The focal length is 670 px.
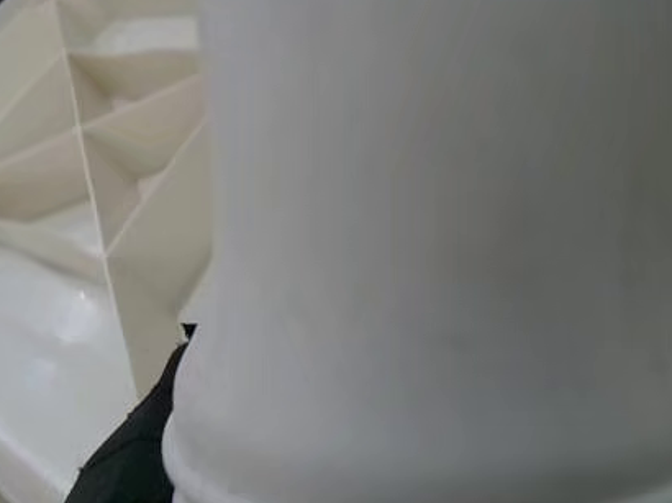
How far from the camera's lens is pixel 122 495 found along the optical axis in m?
0.065

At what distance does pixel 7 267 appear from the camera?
8.67 inches

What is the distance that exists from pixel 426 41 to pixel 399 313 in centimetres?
2.3

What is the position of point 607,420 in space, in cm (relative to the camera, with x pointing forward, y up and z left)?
(5.3, -1.4, -2.2)

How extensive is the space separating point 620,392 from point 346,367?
0.023m

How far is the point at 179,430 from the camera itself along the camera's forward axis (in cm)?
6.7

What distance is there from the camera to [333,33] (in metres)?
0.059

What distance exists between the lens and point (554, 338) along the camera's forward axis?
54 mm

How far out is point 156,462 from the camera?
69 millimetres

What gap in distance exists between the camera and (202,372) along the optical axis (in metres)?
0.065

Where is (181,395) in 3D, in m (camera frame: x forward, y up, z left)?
(0.069, -0.015, 0.015)

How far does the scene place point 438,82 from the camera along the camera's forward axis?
0.057m

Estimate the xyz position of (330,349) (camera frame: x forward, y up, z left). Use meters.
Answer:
(0.056, -0.008, 0.000)

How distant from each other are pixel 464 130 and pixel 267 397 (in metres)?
0.028

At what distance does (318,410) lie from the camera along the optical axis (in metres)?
0.056

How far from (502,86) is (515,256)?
0.015 m
